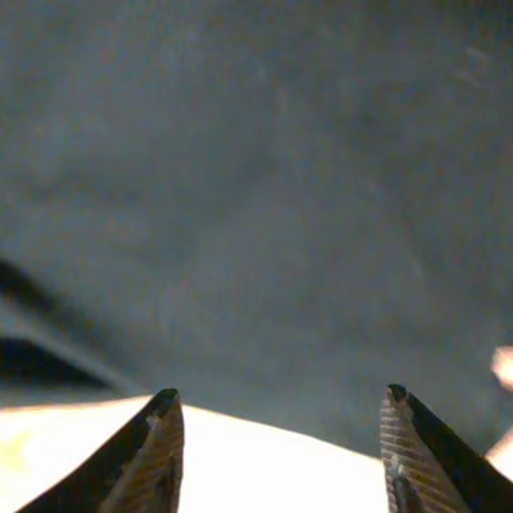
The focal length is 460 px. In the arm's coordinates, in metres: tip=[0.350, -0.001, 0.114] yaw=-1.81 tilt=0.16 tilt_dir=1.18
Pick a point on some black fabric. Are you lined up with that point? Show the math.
Black fabric: at (228, 200)
Going straight down, the gripper lands at: (326, 221)
Offset right in the image ≈ -0.046 m
Offset up in the image ≈ 0.007 m
Image right, in the arm's axes = (cos(yaw), sin(yaw)) = (cos(-1.81), sin(-1.81)) = (-0.237, -0.972)
Image up, in the arm's axes = (-sin(yaw), cos(yaw)) = (0.972, -0.237)
Move = offset right * image right + offset up * image up = -0.046 * (-0.237, -0.972) + 0.007 * (0.972, -0.237) = (0.018, 0.043) m
Goal = tip + move = (0.350, -0.001) + (0.018, 0.043) = (0.368, 0.042) m
Length of the move = sqrt(0.018^2 + 0.043^2) = 0.047 m
Lined up (within 0.02 m)? 0.047 >= 0.02, so no
